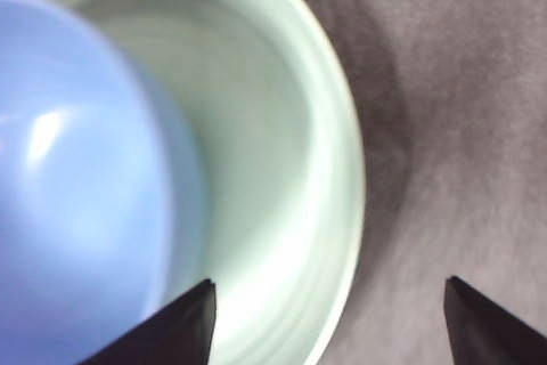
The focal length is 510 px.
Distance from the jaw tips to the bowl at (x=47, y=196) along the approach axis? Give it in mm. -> 96 mm or so.
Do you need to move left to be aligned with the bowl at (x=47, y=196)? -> yes
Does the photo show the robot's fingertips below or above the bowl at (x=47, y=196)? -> In the photo, the robot's fingertips are below the bowl at (x=47, y=196).
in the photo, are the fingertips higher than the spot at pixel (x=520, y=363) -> Yes.
